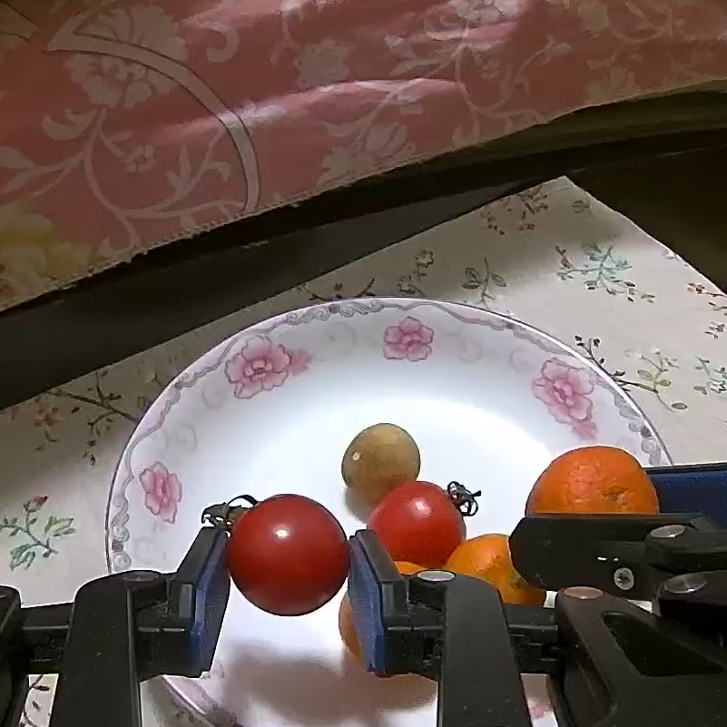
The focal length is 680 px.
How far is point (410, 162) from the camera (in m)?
0.289
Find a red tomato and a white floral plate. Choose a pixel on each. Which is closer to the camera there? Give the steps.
Red tomato: at (289, 546), depth ≈ 14.3 cm
White floral plate: at (490, 395), depth ≈ 25.6 cm
Comparison: 14.3 < 25.6
Closer: red tomato
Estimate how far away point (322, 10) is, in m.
0.243
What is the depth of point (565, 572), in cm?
13.9
